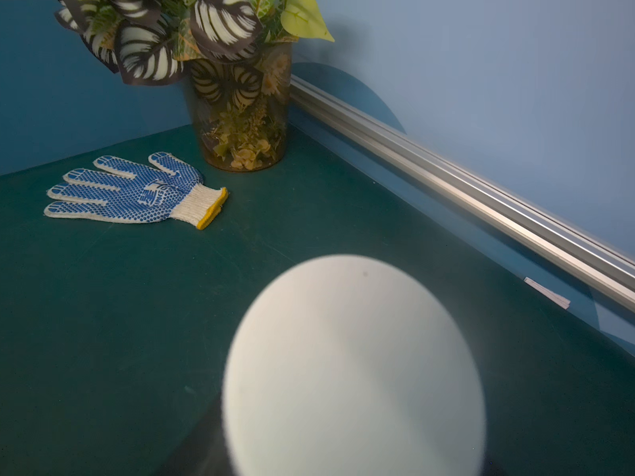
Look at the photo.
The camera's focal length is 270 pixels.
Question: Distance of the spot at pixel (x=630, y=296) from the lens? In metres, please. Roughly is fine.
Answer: Roughly 0.26 m.

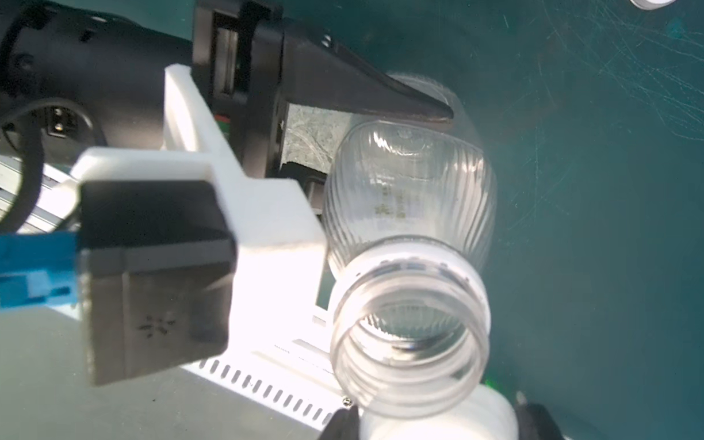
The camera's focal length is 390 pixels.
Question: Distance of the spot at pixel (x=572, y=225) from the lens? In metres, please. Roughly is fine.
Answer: Roughly 0.30 m.

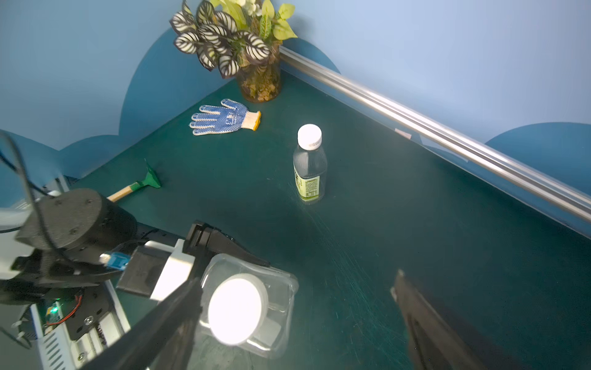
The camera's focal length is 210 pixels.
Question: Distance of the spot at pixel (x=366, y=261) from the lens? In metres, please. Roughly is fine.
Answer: Roughly 0.42 m.

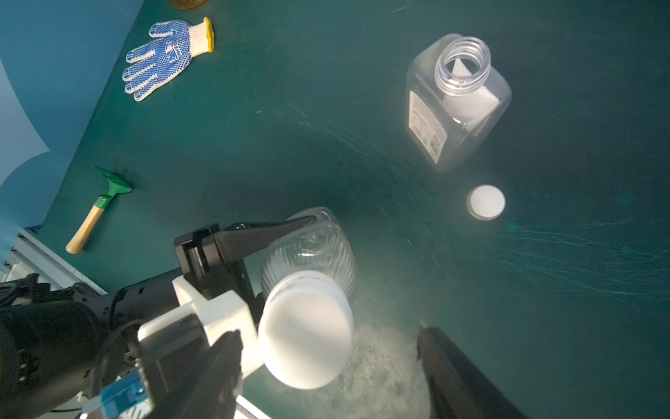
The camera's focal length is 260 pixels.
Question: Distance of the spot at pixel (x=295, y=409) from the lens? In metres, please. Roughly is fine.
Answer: Roughly 0.36 m.

